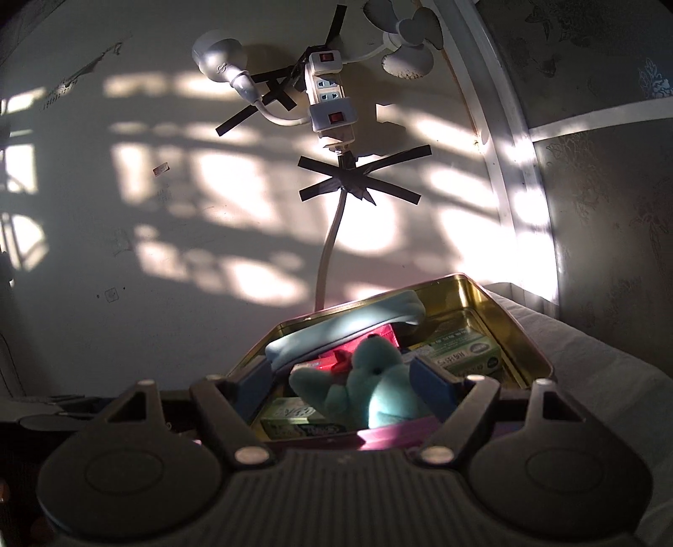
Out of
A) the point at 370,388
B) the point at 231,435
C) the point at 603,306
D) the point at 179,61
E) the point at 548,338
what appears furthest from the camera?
the point at 179,61

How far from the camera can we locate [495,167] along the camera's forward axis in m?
0.481

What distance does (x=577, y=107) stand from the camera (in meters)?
0.285

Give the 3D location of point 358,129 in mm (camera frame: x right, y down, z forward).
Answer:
(22, -265, 475)

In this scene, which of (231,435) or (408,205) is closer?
(231,435)

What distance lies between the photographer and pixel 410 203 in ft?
1.679

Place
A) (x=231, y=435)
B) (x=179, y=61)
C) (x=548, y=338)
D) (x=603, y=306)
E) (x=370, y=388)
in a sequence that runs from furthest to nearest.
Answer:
(x=179, y=61) > (x=603, y=306) > (x=548, y=338) > (x=370, y=388) > (x=231, y=435)

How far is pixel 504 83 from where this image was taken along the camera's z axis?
39.8cm

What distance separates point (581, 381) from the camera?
0.726 ft

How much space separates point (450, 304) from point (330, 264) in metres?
0.205

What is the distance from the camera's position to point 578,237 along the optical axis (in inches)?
15.47

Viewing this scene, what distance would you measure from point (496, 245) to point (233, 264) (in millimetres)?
479

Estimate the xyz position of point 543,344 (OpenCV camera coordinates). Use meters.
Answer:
(0.227, 0.064, 0.302)

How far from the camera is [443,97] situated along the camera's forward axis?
47.2 centimetres

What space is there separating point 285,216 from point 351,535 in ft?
1.624

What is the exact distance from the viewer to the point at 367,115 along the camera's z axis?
0.471 meters

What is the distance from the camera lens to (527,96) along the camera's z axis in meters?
0.372

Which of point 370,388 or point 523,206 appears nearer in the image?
point 370,388

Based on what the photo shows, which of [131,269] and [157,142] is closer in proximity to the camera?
[157,142]

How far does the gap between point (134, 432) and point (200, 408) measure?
21mm

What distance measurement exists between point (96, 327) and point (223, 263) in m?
0.336

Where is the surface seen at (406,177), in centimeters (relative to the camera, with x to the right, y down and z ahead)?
(10.5, -18.8, 50.1)

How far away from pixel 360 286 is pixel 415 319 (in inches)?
6.52
